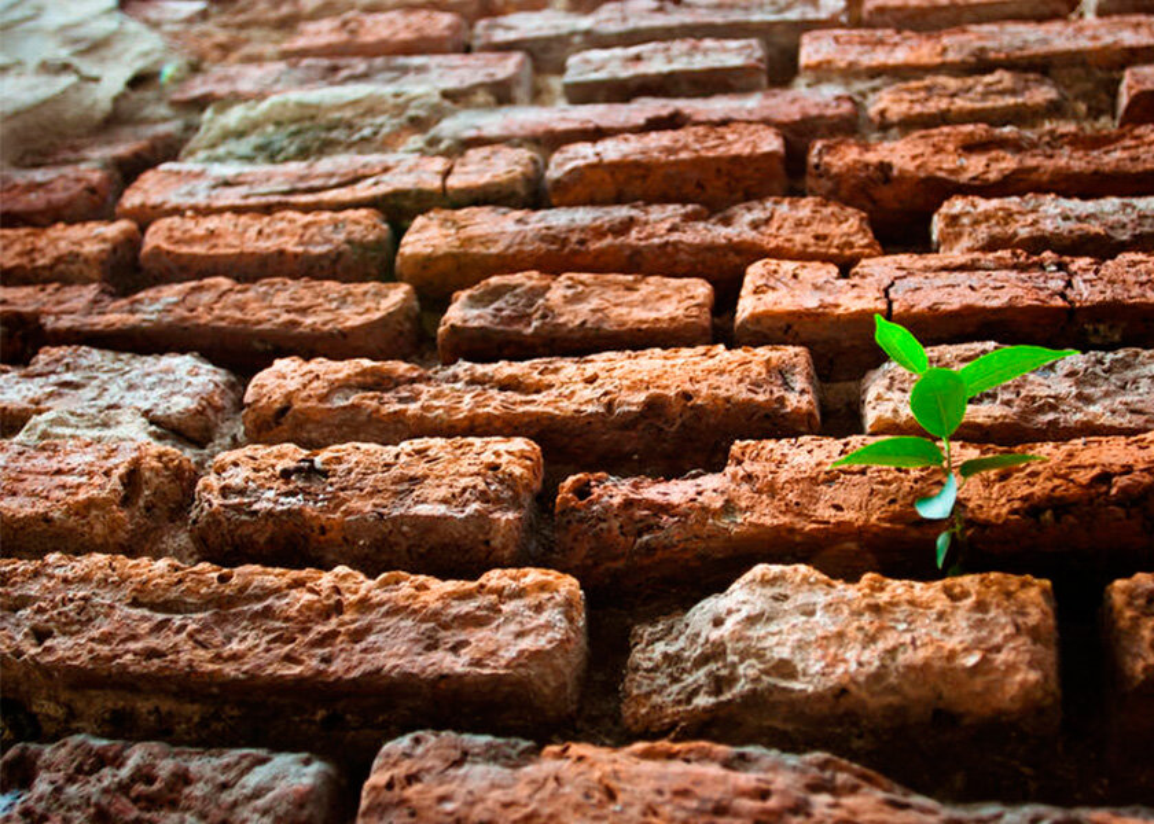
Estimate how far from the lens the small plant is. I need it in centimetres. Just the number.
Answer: 58.1
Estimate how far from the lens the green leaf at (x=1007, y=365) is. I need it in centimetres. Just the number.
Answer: 57.7
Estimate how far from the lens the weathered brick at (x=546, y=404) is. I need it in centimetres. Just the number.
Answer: 67.5
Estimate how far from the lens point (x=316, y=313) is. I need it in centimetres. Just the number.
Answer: 75.6
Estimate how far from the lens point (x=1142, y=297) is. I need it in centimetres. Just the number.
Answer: 66.4
